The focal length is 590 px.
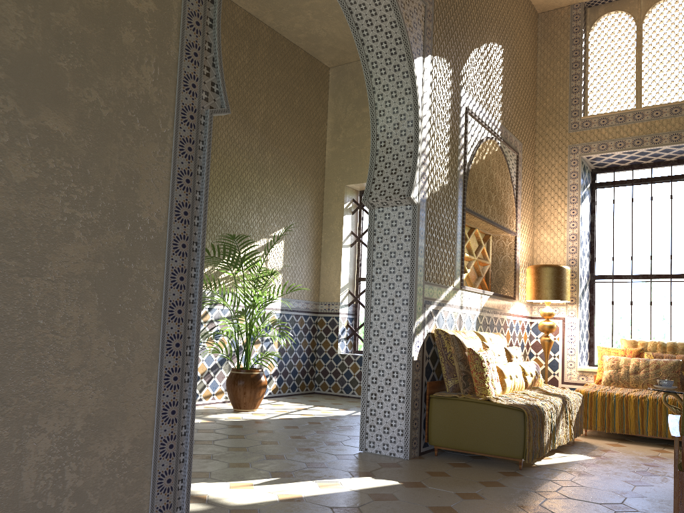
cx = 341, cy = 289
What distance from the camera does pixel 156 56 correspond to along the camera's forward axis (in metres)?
4.06

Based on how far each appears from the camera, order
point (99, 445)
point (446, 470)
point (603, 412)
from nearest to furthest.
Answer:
1. point (99, 445)
2. point (446, 470)
3. point (603, 412)

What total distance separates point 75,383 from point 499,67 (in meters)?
8.70

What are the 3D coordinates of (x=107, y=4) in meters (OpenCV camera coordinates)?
(-1.49, -1.81, 3.75)

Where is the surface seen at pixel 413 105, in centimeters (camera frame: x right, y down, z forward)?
(88, -228, 733)

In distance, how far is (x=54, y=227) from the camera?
136 inches

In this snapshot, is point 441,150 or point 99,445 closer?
point 99,445

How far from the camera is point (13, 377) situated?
128 inches

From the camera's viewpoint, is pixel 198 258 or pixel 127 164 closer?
pixel 127 164

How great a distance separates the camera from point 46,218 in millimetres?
3415

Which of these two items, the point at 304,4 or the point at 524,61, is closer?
the point at 524,61

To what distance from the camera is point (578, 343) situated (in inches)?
427

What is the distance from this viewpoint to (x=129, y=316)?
3.88 m

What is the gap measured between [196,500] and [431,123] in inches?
211

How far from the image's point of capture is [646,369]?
9.49 metres

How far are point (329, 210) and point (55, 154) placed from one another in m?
10.9

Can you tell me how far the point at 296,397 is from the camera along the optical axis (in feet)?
42.9

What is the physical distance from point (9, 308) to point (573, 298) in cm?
984

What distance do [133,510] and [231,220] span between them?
27.6 feet

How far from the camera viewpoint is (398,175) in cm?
740

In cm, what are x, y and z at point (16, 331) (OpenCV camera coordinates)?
(-180, 23, 327)

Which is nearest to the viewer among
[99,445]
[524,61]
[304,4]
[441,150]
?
[99,445]

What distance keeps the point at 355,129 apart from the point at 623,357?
7806 mm
